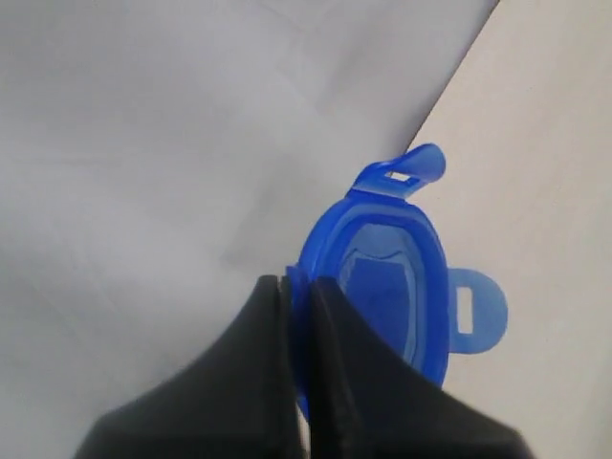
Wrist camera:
range the spot at column 450, row 196 to the spot at column 16, row 67 (cm): 37.9
range to the spot at column 450, row 196 (cm): 46.0
the spot at column 420, row 48 camera range (cm): 51.9
distance from camera to the spot at column 597, row 111 (cm): 39.8
depth of the spot at column 32, row 67 (cm): 34.3
closer to camera (the spot at column 336, row 78 vs the spot at column 16, row 67): spot at column 16, row 67
